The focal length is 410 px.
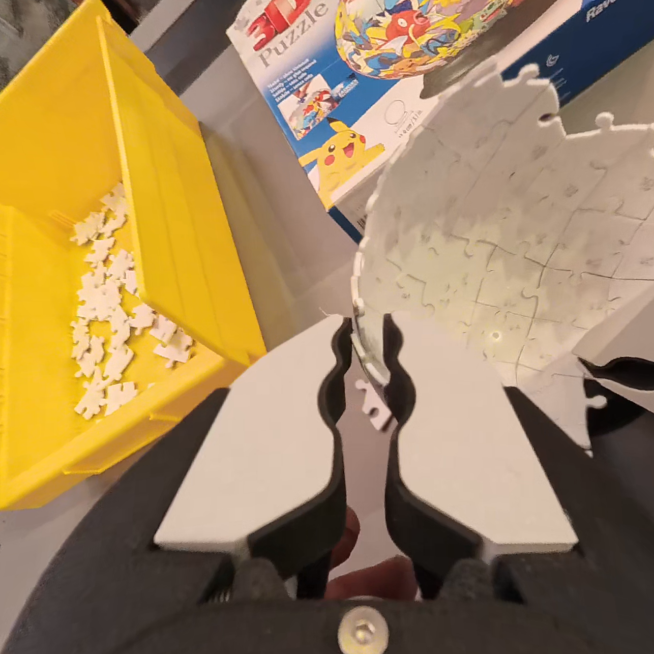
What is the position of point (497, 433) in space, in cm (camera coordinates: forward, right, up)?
(7.7, 3.4, -2.2)

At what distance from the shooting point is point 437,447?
0.075 metres

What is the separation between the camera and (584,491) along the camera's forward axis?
2.53 inches

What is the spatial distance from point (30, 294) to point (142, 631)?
0.407 m

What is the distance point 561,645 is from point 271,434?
56 mm

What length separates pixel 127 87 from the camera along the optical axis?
286mm

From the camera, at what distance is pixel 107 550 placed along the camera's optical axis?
0.064 meters

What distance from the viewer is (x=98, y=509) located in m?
0.070

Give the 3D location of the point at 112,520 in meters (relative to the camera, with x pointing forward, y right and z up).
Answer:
(0.068, -0.034, -0.032)

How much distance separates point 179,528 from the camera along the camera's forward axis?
6.6cm

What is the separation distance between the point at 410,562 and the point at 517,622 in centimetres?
16.2

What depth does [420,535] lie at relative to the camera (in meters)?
0.066

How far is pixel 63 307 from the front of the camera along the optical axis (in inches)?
15.71

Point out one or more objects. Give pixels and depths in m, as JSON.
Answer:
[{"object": "half-built puzzle ball", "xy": [538, 242], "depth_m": 0.169}]

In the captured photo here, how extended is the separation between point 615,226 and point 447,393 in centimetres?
12.1
